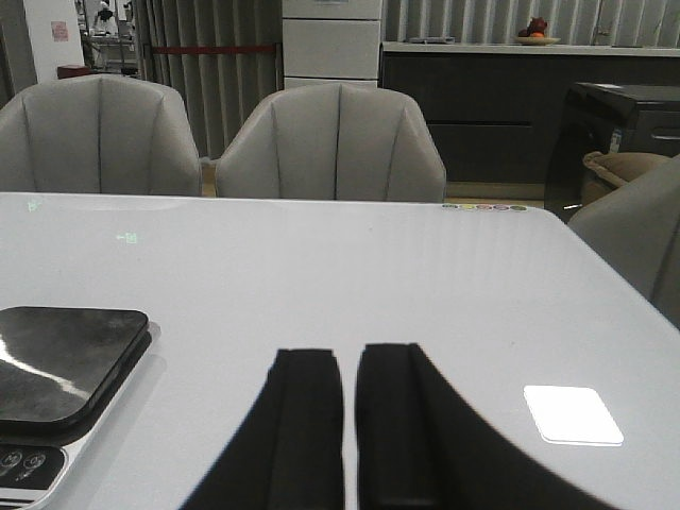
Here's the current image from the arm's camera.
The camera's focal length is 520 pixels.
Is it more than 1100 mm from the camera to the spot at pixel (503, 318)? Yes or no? No
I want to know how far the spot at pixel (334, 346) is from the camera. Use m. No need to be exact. 0.48 m, roughly.
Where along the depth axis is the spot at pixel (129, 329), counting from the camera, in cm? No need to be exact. It's about 43 cm away.
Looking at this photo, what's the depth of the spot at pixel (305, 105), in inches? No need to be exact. The camera is 45 in from the spot at pixel (305, 105).
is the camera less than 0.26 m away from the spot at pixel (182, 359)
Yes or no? No
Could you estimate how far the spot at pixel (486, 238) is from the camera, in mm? That's 740 mm.
